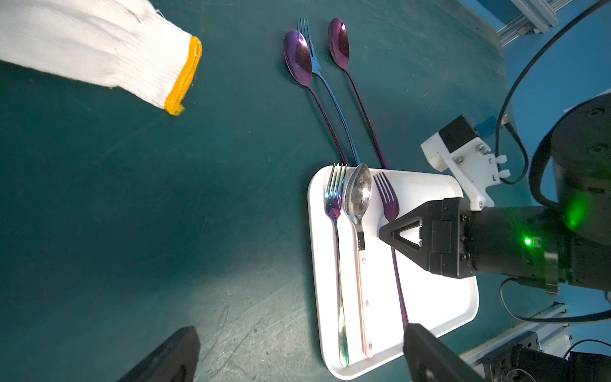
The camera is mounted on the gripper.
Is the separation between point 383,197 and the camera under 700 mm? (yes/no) Yes.
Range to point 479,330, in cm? Approx. 35.5 cm.
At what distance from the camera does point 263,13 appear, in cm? Approx. 25.0 cm.
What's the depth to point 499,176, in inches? Approx. 8.1 in.
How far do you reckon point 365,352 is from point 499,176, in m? Approx. 0.222 m.
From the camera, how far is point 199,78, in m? Approx. 0.208 m.
